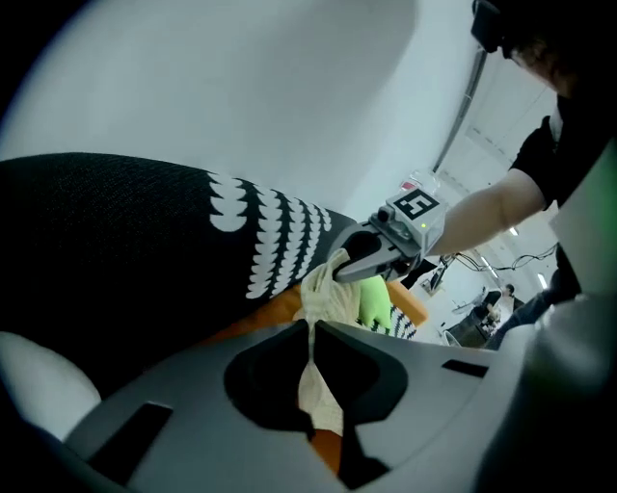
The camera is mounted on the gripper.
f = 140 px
Operator: The point at (210, 152) or the point at (368, 138): which one is nearer the camera?
Robot: I'd say the point at (210, 152).
Operator: In three-dimensional space, how far apart are the point at (286, 246) and the point at (210, 152)?
Robot: Just about 183 mm.
Operator: Taking depth into account, what's the distance between the point at (356, 181) and the point at (330, 175)?
Robot: I get 168 mm.
Operator: Is the point at (348, 193) or is the point at (287, 261) the farther one from the camera?
Robot: The point at (348, 193) sits farther back.
